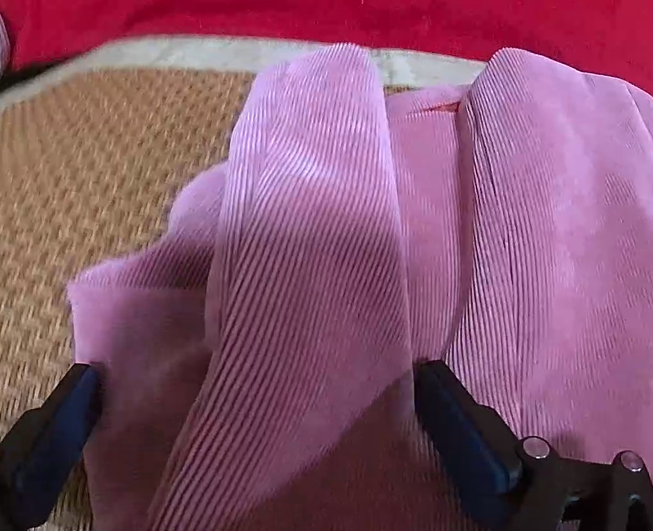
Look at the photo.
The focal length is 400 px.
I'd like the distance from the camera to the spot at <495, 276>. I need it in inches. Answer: Roughly 4.9 inches
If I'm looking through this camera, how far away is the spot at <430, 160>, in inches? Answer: Roughly 6.3 inches
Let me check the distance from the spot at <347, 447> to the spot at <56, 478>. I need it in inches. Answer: Roughly 2.8 inches
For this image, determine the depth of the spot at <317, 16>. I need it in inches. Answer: Roughly 10.6 inches
